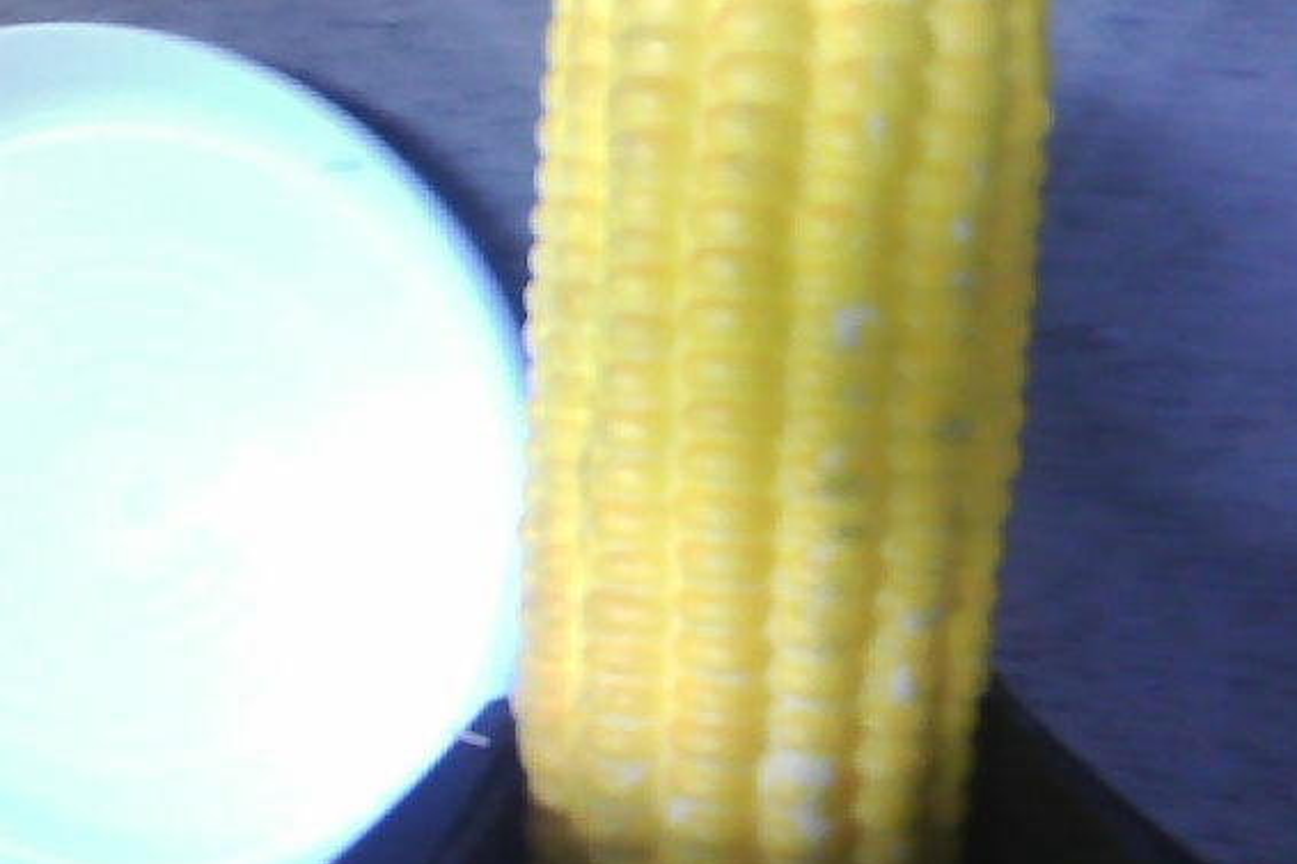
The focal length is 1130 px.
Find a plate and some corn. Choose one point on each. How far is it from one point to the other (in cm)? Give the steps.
Plate: at (262, 383), depth ≈ 23.0 cm
Corn: at (791, 131), depth ≈ 8.2 cm
Offset in the image plane ≈ 9.9 cm
Depth offset = 23.0 - 8.2 = 14.8 cm
Distance = sqrt(offset in the image plane^2 + depth offset^2) = sqrt(9.9^2 + 14.8^2) = 17.8 cm
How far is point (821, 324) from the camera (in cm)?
8.3
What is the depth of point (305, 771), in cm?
22.5
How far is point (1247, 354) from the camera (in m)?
0.221
